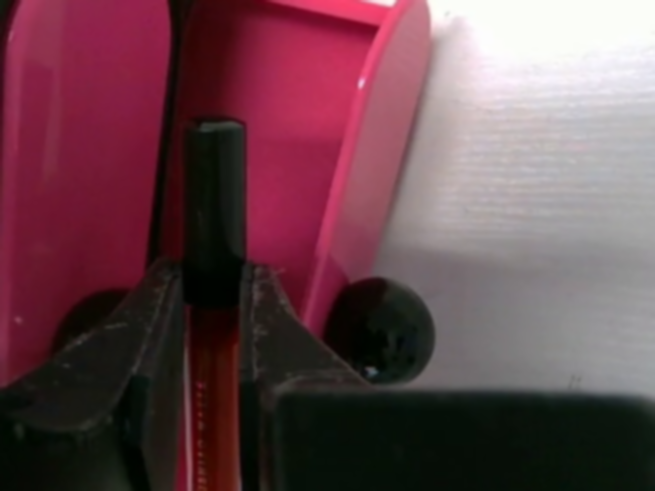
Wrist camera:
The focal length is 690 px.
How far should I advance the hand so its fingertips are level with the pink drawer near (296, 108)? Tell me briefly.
Approx. 72 mm.
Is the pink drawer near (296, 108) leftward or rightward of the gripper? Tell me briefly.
Going by the photo, right.
